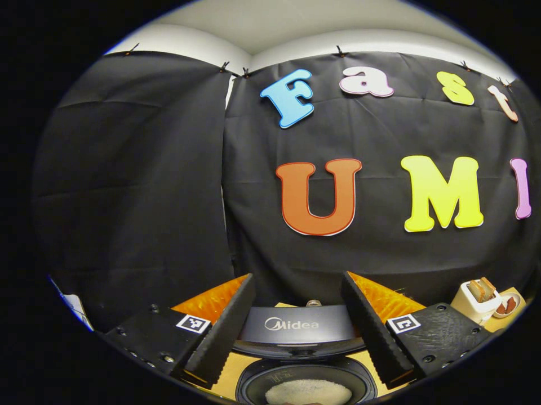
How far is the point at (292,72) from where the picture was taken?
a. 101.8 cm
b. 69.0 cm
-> b. 69.0 cm
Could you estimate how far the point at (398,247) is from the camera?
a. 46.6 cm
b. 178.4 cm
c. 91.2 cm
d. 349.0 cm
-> a. 46.6 cm
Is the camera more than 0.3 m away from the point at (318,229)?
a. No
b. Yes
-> b. Yes
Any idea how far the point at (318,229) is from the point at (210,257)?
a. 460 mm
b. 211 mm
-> a. 460 mm
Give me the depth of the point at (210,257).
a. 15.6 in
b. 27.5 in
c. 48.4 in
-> b. 27.5 in
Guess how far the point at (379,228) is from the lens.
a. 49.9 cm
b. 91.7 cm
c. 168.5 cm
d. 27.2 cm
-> a. 49.9 cm
